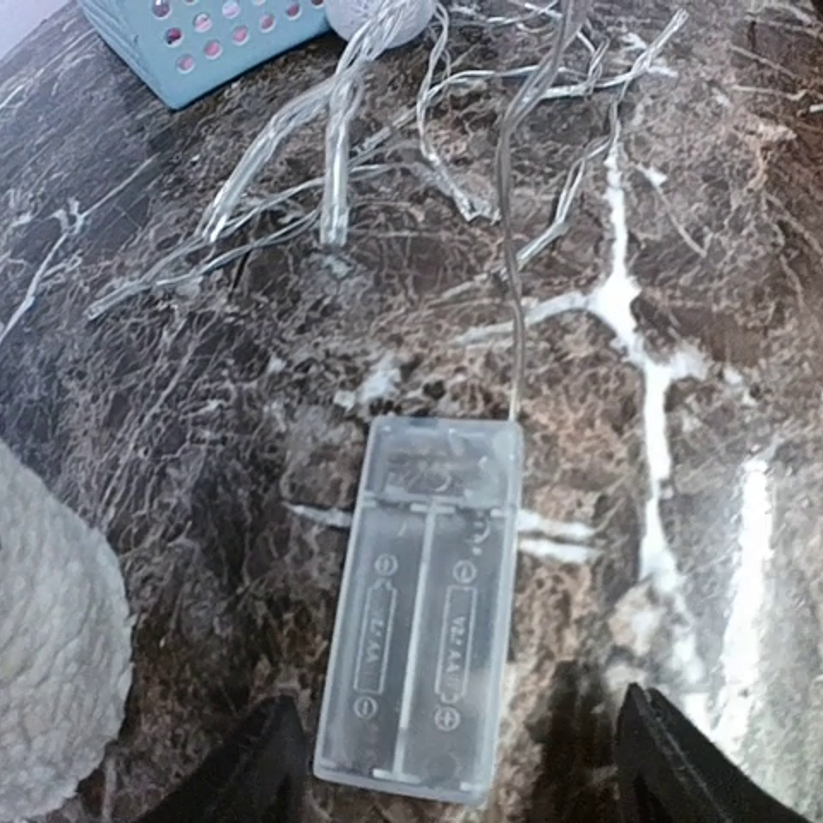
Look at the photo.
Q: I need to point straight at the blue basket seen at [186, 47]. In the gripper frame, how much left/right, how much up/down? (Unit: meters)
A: Left 0.123 m, up 0.153 m.
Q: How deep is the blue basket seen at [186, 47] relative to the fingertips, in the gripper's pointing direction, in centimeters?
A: 19.9 cm.
